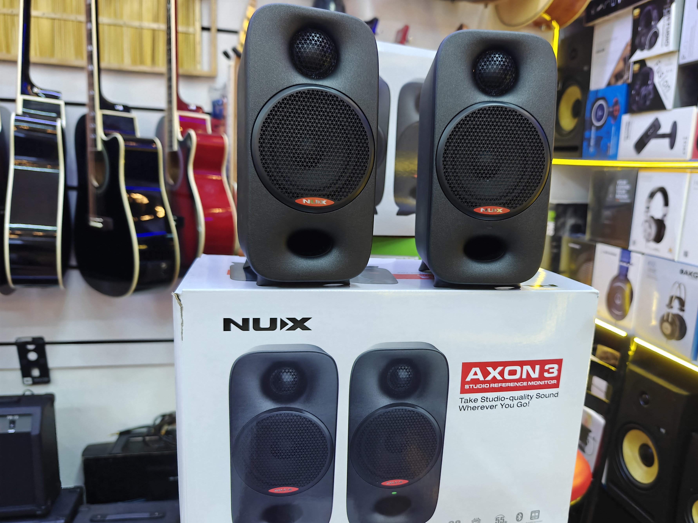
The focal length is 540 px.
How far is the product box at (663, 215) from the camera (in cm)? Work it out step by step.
Edges: (664, 172), (652, 255)
True span ≈ 22.6 cm
Apparent span = √((664 − 652)² + (255 − 172)²) = 84 px
Depth = focal length × true span / apparent span = 540 × 22.6 / 84 = 145.3 cm
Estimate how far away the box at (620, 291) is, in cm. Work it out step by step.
Edges: (619, 248), (610, 322)
True span ≈ 22.5 cm
Apparent span = √((619 − 610)² + (322 − 248)²) = 75 px
Depth = focal length × true span / apparent span = 540 × 22.5 / 75 = 162.0 cm
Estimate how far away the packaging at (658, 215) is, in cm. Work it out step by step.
Edges: (664, 171), (652, 254)
True span ≈ 22.6 cm
Apparent span = √((664 − 652)² + (254 − 171)²) = 84 px
Depth = focal length × true span / apparent span = 540 × 22.6 / 84 = 145.3 cm
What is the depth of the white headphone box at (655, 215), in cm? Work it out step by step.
Edges: (665, 171), (654, 255)
True span ≈ 22.7 cm
Apparent span = √((665 − 654)² + (255 − 171)²) = 85 px
Depth = focal length × true span / apparent span = 540 × 22.7 / 85 = 144.2 cm
